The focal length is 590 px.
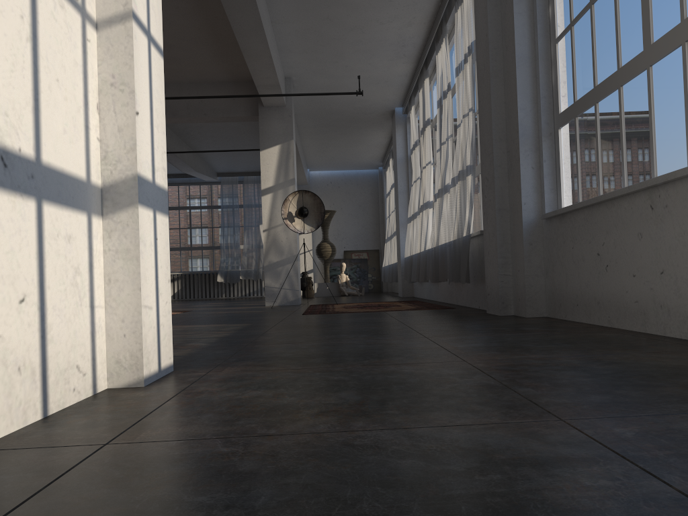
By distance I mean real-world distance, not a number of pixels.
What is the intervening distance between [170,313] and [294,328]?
224cm

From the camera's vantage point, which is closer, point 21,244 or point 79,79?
point 21,244

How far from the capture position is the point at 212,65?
9.68 m

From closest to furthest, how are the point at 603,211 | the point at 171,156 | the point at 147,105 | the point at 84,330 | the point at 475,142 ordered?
the point at 84,330 < the point at 147,105 < the point at 603,211 < the point at 475,142 < the point at 171,156

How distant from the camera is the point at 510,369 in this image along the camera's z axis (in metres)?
2.28

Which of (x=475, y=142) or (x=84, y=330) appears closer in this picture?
(x=84, y=330)

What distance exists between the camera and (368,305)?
28.8 feet

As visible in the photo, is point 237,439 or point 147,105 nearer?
point 237,439

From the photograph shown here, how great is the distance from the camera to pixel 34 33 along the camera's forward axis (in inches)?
69.5

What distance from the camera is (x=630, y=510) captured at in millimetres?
897

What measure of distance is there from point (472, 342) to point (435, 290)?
253 inches

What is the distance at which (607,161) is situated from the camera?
4.11 m

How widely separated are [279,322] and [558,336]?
305cm

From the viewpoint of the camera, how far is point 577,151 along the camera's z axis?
4.57 metres

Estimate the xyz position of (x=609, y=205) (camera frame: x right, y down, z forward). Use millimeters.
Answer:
(1551, -424, 3841)

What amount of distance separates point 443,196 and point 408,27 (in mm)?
2572

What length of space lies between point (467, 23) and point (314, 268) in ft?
43.1

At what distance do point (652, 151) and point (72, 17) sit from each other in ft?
10.0

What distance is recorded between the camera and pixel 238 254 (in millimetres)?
18674

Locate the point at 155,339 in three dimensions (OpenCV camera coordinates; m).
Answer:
(-0.86, 0.27, 2.38)

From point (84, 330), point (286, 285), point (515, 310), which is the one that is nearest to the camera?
point (84, 330)

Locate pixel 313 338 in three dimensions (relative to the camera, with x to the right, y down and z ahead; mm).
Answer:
(-368, 443, 3921)

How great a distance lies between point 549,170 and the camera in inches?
198
